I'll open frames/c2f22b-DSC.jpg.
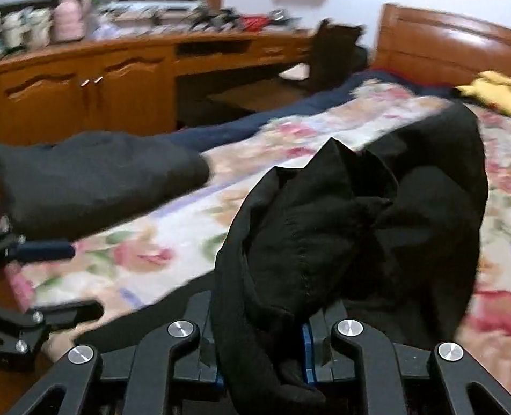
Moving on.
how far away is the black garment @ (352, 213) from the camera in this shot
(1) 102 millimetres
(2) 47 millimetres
(1)
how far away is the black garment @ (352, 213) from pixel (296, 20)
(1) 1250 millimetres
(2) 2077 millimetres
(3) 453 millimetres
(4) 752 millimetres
(2)
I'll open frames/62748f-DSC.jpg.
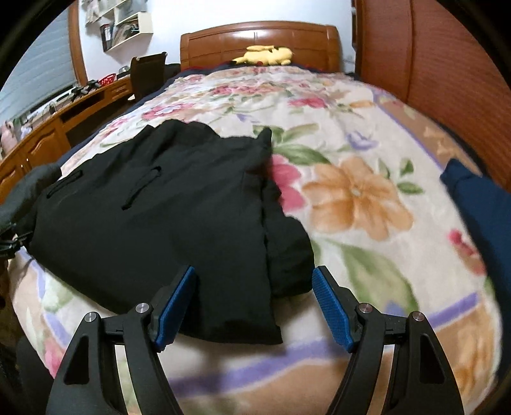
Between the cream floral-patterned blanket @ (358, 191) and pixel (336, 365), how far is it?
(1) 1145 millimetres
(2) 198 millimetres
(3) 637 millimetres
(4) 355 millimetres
(2)
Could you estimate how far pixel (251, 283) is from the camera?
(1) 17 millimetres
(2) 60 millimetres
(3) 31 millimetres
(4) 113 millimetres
(4)
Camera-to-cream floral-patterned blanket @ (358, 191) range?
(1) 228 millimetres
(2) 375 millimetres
(1)
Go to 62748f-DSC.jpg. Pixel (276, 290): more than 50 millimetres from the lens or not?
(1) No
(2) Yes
(2)
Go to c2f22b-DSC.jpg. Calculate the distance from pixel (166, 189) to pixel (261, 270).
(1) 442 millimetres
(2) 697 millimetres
(1)
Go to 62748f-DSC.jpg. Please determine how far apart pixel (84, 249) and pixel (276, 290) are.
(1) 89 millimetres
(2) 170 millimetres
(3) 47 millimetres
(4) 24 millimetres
(2)
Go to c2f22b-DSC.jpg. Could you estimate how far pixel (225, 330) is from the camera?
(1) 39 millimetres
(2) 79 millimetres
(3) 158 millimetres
(2)
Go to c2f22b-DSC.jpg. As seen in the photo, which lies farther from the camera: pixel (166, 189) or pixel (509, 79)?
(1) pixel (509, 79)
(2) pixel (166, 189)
(1)
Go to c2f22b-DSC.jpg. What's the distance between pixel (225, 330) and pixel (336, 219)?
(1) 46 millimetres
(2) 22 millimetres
(1)
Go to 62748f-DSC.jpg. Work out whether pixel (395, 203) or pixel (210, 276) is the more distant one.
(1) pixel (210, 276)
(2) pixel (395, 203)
(2)
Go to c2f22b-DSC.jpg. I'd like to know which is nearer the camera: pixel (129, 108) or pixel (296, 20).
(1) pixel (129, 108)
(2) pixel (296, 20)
(1)
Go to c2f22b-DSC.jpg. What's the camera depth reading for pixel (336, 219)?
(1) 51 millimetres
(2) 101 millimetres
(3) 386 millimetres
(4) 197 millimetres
(2)
